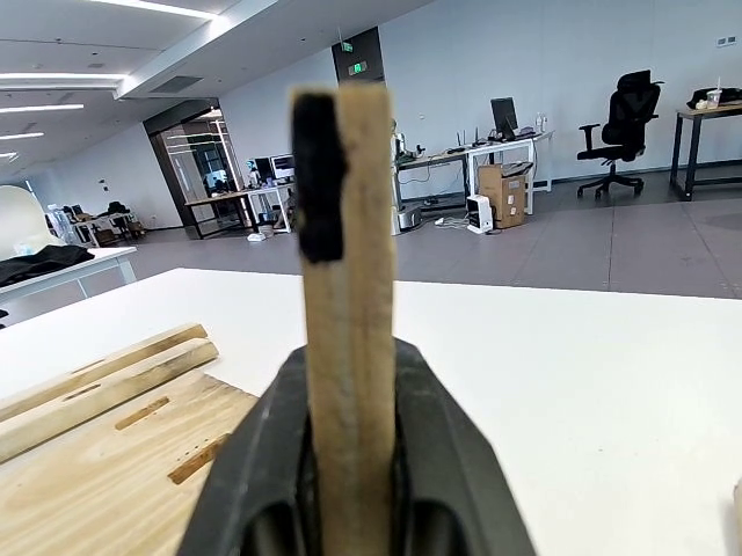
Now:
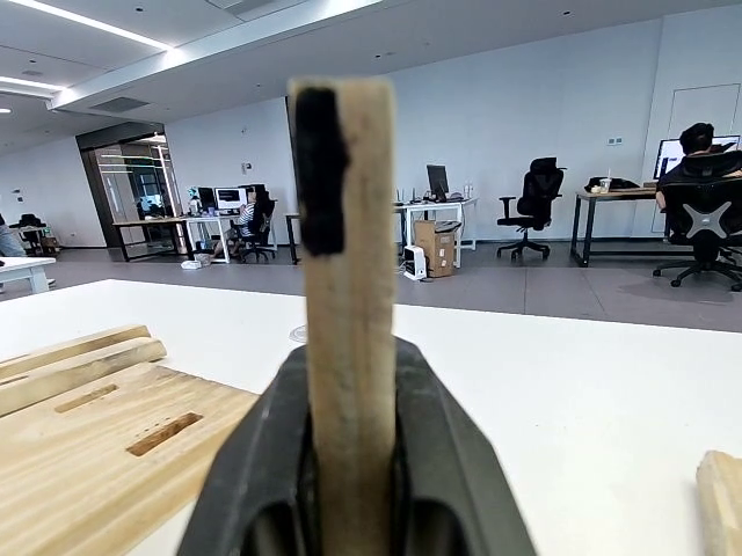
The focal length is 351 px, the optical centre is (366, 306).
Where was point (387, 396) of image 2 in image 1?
on the gripper
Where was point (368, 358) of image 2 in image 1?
moved
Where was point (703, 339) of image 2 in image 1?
out of view
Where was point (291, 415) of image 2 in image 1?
on the gripper
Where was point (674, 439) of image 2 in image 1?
out of view
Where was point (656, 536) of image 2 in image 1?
out of view
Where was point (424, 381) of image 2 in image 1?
on the gripper
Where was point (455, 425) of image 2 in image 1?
on the gripper
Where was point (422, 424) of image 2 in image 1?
on the gripper
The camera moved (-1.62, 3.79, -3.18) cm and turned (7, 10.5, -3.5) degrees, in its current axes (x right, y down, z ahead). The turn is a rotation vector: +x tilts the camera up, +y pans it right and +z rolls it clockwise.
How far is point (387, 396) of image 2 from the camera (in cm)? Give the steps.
Match in image 1: it moves with the camera, so can't triangulate
Depth ≈ 5.8 cm
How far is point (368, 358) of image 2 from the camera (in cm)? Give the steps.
Match in image 1: it moved, so can't triangulate
Depth ≈ 5.7 cm
